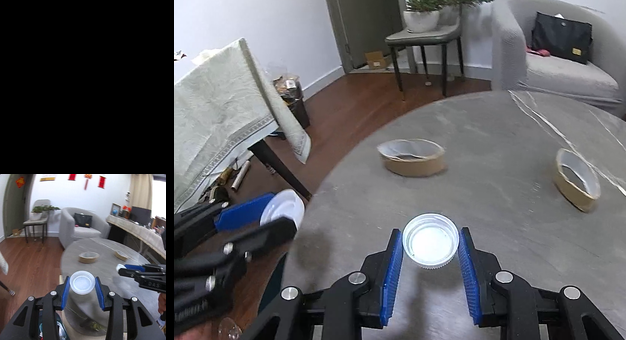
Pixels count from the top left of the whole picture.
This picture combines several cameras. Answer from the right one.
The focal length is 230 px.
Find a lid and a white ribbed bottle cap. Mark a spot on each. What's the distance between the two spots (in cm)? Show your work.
Lid: pixel (284, 207), depth ≈ 14.0 cm
White ribbed bottle cap: pixel (430, 245), depth ≈ 12.4 cm
Offset in the image plane ≈ 10.6 cm
Depth offset = 14.0 - 12.4 = 1.6 cm
Distance = √(offset in the image plane² + depth offset²) = √(10.6² + 1.6²) = 10.7 cm
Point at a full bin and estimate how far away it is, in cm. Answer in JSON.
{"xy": [291, 96], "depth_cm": 129.6}
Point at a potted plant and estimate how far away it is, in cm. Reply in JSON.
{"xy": [427, 13], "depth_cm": 107.5}
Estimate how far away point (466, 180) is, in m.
0.207
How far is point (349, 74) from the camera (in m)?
2.116
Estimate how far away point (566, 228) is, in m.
0.158
